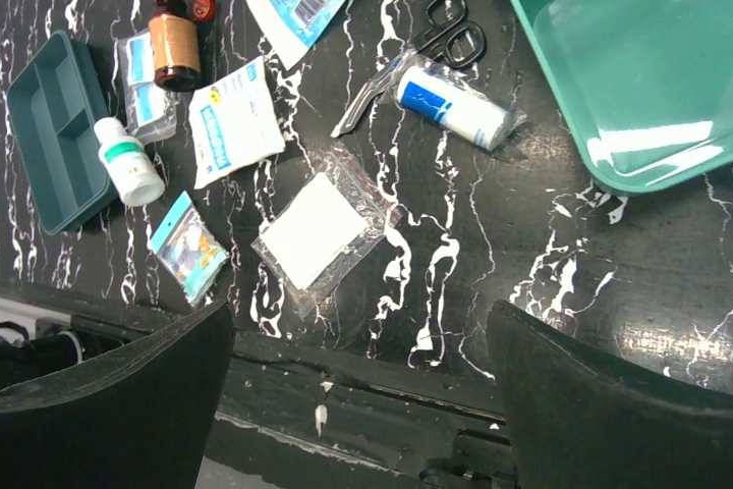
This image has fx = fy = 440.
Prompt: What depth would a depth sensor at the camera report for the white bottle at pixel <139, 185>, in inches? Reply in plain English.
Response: Estimated at 18.0 inches.

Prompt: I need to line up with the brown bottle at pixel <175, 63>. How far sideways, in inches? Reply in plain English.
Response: 6.9 inches left, approximately.

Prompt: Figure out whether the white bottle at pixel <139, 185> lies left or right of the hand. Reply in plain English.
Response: Left, as far as I can tell.

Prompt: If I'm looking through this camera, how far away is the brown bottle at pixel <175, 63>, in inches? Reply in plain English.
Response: The depth is 16.6 inches.

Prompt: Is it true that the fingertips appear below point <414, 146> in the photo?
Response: Yes.

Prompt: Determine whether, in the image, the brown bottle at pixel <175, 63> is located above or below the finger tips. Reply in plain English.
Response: In the image, the brown bottle at pixel <175, 63> is above the finger tips.

